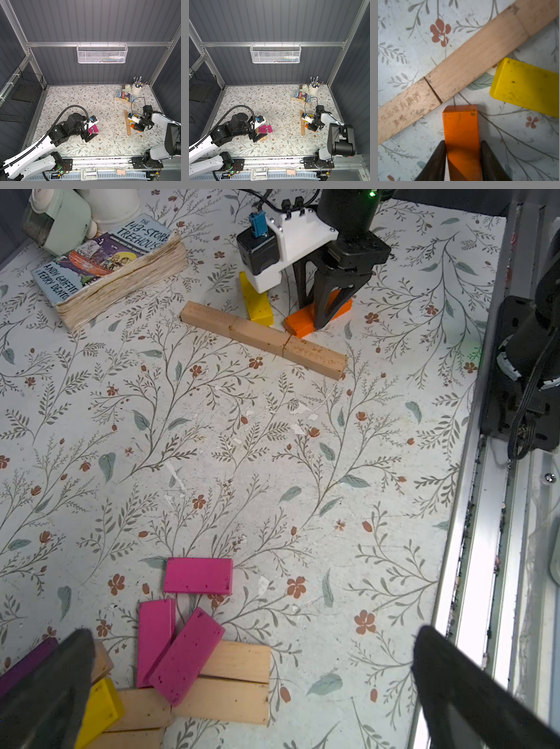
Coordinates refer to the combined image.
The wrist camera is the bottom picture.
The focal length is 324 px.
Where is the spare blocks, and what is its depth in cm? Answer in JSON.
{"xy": [196, 574], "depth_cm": 28.8}
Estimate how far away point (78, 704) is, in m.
0.087
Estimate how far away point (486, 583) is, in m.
0.284
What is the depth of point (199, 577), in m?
0.288
